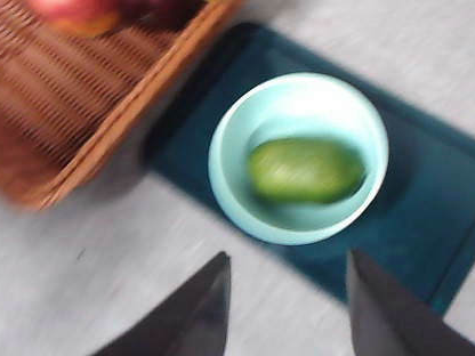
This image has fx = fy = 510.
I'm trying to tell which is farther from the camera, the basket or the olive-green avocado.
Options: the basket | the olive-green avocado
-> the basket
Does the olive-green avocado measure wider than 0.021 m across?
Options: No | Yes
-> Yes
